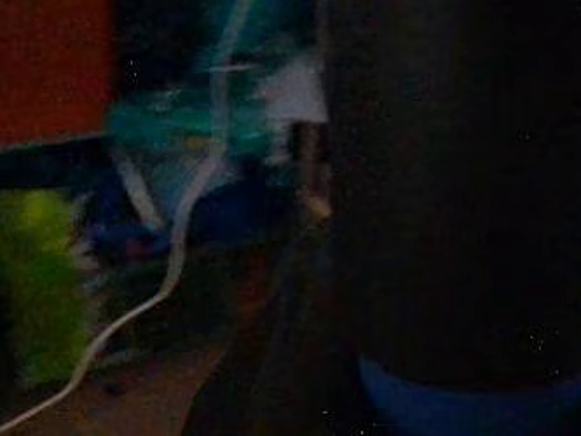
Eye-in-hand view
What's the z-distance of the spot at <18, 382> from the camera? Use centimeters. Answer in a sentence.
Its depth is about 106cm.

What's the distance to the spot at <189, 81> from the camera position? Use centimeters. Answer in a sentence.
The camera is 89cm from the spot at <189, 81>.

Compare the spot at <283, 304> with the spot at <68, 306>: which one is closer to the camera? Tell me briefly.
the spot at <283, 304>

